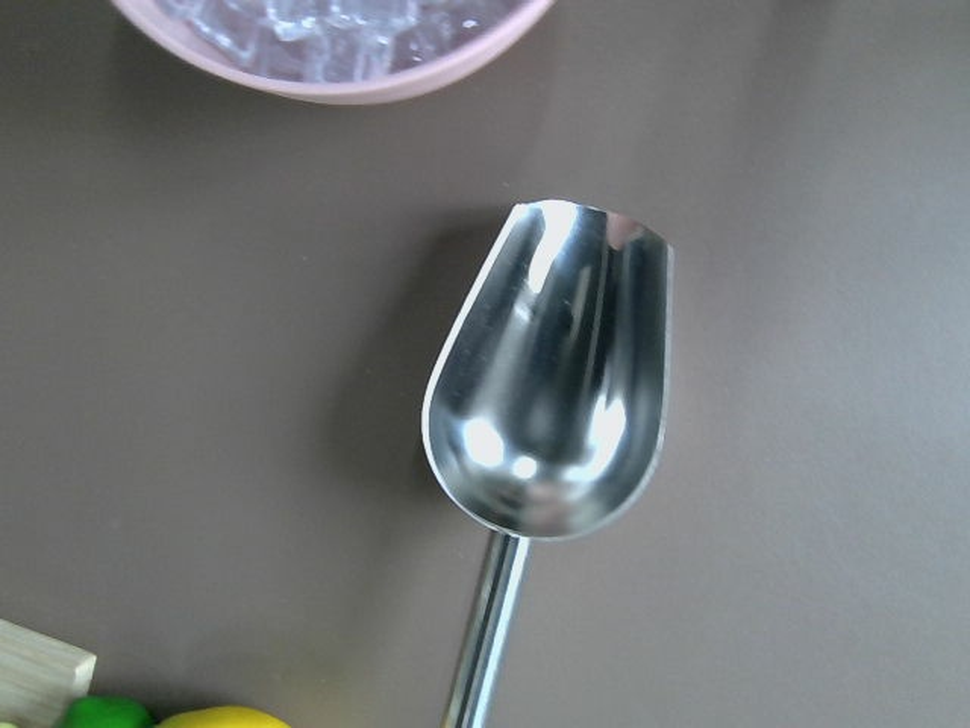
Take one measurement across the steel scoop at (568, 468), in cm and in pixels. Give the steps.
Actual size ≈ 9.1 cm
Edges: (429, 459), (650, 474)
Size in the image = √((650 − 429)² + (474 − 459)²) = 222 px
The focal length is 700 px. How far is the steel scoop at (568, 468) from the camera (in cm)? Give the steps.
Depth = focal length × actual size ÷ size in the image = 700 × 9.1 ÷ 222 = 28.7 cm
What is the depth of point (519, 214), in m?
0.301
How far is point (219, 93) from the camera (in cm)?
32.7
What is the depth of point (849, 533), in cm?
32.2
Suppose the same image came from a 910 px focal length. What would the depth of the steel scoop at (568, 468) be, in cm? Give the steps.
Depth = focal length × actual size ÷ size in the image = 910 × 9.1 ÷ 222 = 37.3 cm
